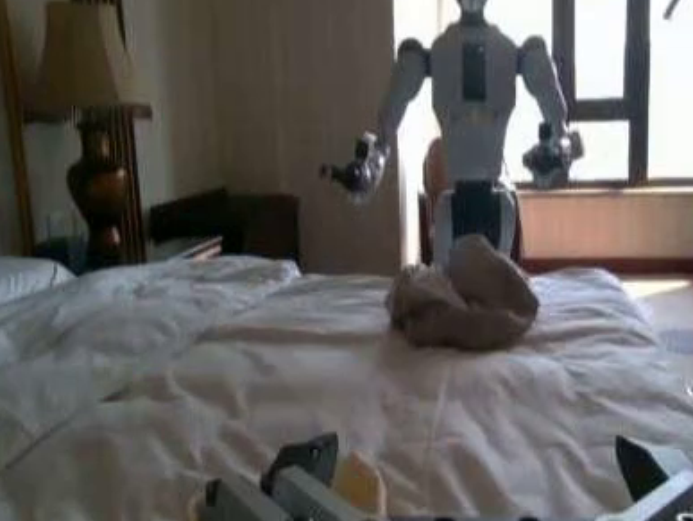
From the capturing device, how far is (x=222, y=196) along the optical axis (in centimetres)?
370.7

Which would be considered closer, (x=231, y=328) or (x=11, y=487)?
(x=11, y=487)

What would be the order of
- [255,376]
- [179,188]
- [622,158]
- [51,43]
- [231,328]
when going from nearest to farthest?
[255,376]
[231,328]
[51,43]
[179,188]
[622,158]

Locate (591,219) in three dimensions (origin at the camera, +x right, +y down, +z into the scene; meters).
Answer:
(1.872, -0.236, 4.201)

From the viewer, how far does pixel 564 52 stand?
4.301 metres

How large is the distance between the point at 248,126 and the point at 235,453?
9.915 feet

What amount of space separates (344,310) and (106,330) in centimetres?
54.9

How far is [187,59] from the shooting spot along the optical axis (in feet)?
11.484

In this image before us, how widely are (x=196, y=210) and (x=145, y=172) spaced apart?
0.302 metres

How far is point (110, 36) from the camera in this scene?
236.5cm

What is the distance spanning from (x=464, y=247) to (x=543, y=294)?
226mm

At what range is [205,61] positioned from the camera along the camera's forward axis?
3693 millimetres

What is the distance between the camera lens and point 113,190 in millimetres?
2434

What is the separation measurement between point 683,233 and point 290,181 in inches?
111.88

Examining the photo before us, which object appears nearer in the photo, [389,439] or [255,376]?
[389,439]

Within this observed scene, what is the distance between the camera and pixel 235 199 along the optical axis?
11.935 feet

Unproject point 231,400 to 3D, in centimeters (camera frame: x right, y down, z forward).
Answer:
(-19.8, 18.7, 108.0)

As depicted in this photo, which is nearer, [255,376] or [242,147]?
[255,376]

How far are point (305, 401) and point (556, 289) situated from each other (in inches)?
31.15

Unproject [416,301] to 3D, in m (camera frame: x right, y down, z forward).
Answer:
(0.166, 0.072, 1.346)

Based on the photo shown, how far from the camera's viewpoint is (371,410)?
97.6cm

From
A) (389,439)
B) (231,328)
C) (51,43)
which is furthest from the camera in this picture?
(51,43)

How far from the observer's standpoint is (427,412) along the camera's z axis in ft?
3.091
